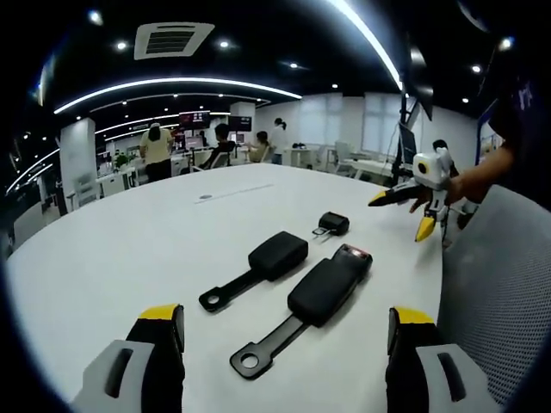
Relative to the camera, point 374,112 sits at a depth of 364 centimeters.
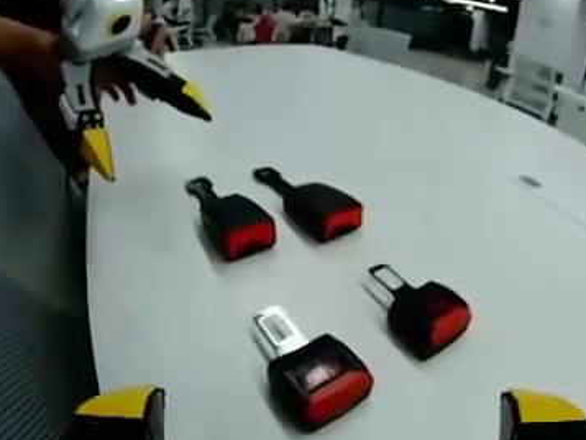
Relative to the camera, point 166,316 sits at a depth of 25 centimeters.
